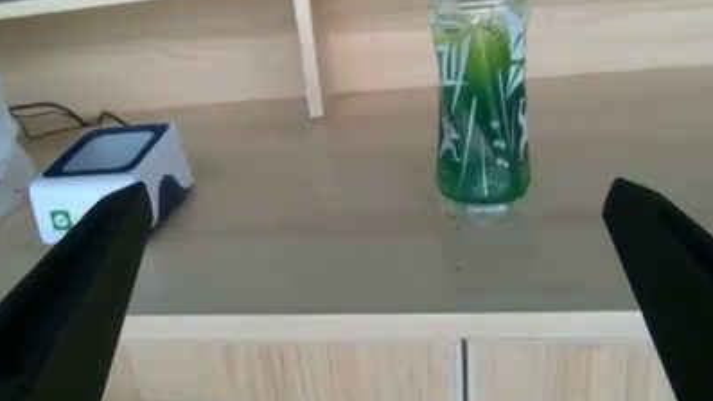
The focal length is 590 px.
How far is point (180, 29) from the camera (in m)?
0.788
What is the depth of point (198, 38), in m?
0.792
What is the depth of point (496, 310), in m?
0.349
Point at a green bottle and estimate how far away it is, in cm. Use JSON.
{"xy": [480, 71], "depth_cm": 38.6}
